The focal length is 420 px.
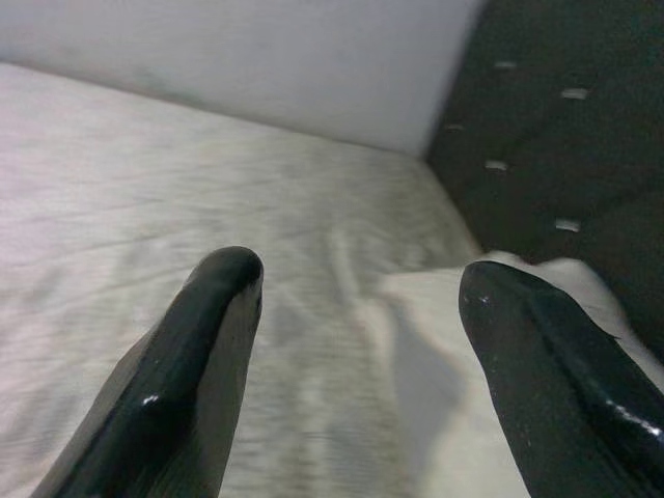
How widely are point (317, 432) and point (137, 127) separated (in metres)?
0.855

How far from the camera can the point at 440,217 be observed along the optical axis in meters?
1.002

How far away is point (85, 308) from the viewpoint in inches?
20.97

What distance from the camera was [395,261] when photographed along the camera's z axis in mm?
808

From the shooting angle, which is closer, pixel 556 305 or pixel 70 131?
pixel 556 305

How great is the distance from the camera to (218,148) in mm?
1013

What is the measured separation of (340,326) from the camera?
631mm

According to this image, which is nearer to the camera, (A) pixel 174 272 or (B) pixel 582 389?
(B) pixel 582 389

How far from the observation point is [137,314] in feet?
1.791

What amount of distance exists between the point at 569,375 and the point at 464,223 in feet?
3.140

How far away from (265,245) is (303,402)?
1.039 ft

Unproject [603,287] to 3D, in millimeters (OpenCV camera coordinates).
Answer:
(366, 55, 584)

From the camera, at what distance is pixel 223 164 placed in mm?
953

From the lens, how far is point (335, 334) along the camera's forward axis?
614 mm

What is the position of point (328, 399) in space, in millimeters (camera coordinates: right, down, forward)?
(-12, 187, 520)

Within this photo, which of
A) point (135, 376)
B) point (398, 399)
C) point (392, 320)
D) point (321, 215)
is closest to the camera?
point (135, 376)

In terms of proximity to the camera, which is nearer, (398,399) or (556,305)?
(556,305)

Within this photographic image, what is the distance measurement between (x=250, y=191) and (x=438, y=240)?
0.414 m

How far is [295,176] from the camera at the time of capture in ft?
3.259

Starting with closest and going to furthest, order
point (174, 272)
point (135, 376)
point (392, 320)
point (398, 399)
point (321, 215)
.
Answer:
point (135, 376), point (398, 399), point (392, 320), point (174, 272), point (321, 215)

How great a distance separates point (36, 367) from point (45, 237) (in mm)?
248

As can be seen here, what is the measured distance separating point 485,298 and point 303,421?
443 mm

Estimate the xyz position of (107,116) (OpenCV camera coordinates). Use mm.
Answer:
(-552, -314, 1005)
